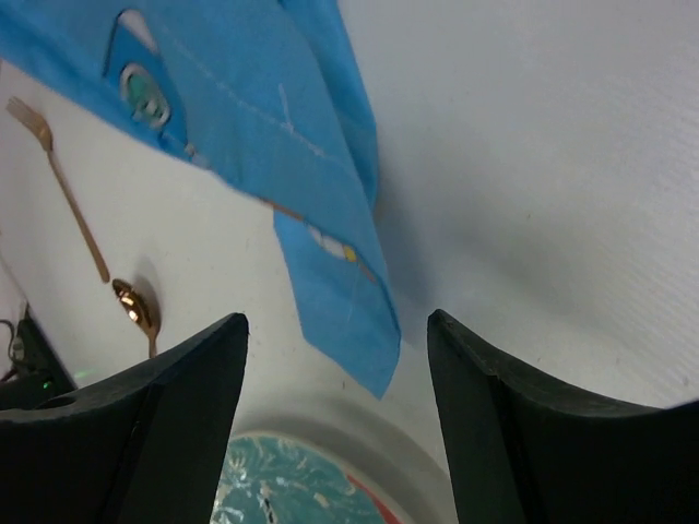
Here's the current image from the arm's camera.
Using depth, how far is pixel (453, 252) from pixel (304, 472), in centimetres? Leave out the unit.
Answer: 15.0
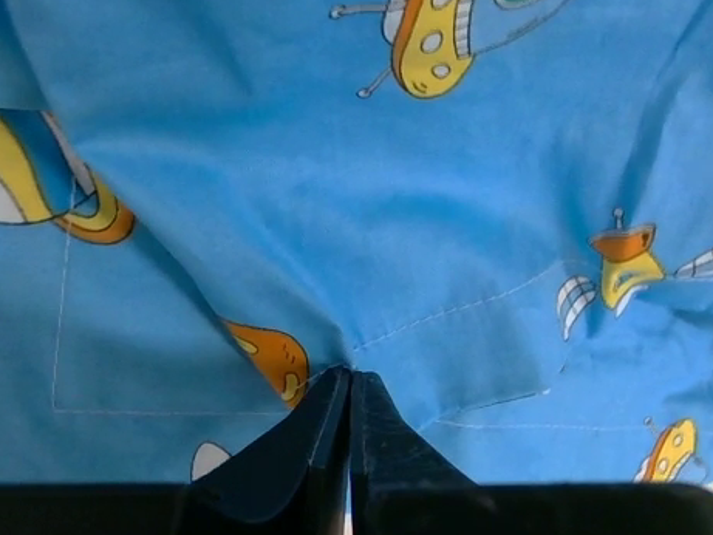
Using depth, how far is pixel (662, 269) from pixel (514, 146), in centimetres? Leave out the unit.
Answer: 6.0
